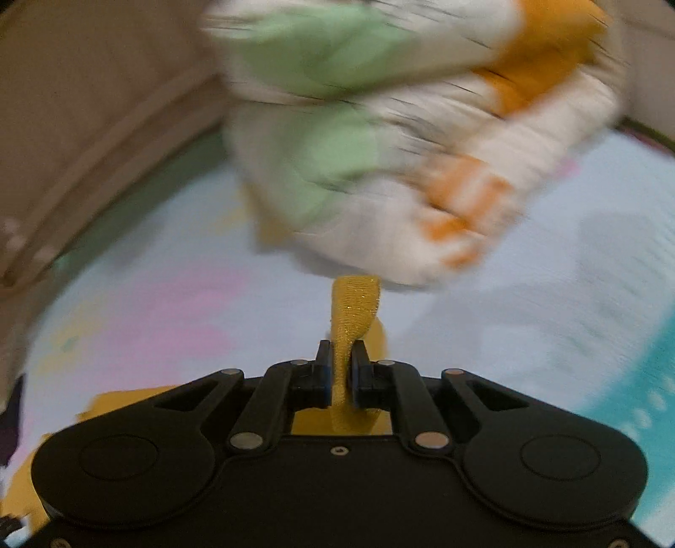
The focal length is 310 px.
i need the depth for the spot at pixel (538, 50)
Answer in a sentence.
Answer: Along the camera's viewing axis, the spot at pixel (538, 50) is 20.2 cm out.
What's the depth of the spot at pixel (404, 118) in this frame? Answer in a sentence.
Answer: Looking through the camera, the spot at pixel (404, 118) is about 20.9 cm away.
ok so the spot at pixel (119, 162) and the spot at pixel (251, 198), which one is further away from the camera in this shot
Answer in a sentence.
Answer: Given the spot at pixel (119, 162) and the spot at pixel (251, 198), the farther one from the lens is the spot at pixel (119, 162).
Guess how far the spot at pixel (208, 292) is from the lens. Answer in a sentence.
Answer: From where the picture was taken, the spot at pixel (208, 292) is about 35.8 cm away.
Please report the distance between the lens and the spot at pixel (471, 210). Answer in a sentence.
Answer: From the viewpoint of this photo, the spot at pixel (471, 210) is 23.6 cm away.
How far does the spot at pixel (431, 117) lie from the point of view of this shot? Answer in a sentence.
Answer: The distance between the lens and the spot at pixel (431, 117) is 21.2 cm.
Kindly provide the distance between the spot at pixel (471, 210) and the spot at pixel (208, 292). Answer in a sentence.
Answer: Taking depth into account, the spot at pixel (471, 210) and the spot at pixel (208, 292) are 30.1 cm apart.
